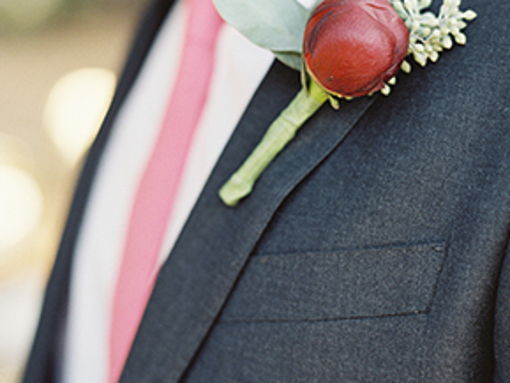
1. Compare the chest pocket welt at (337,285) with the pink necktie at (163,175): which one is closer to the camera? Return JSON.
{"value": "chest pocket welt"}
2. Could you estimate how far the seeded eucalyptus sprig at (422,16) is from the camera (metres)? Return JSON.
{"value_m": 0.443}
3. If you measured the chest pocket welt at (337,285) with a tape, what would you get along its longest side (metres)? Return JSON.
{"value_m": 0.090}
